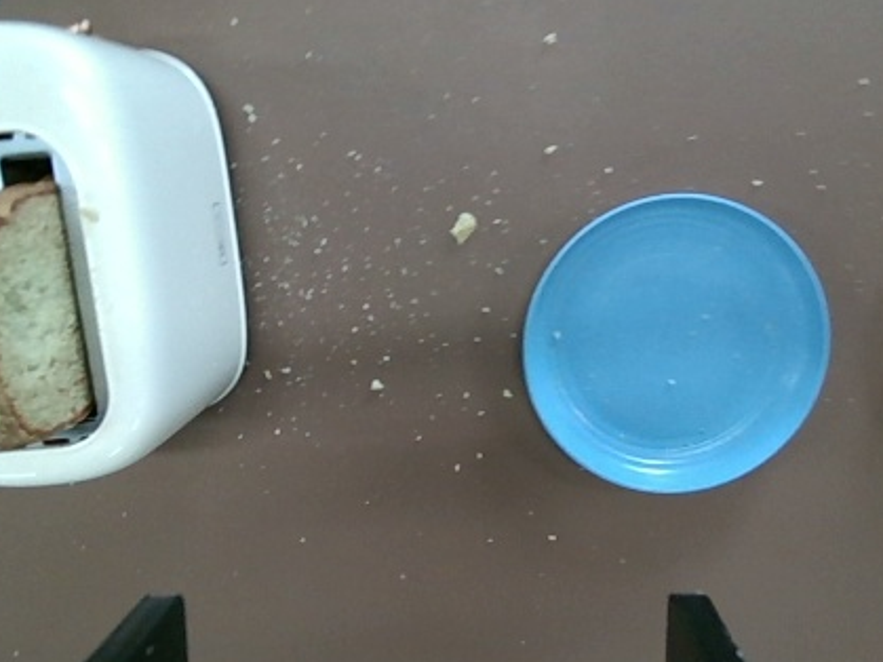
To keep the blue plate located at [677, 325] in the shot while discarding one half, right or left, which half goes?
left
If you counted objects on each side of the photo's vertical midline, which side's count, left or right, would include the blue plate located at [677, 325]?
right
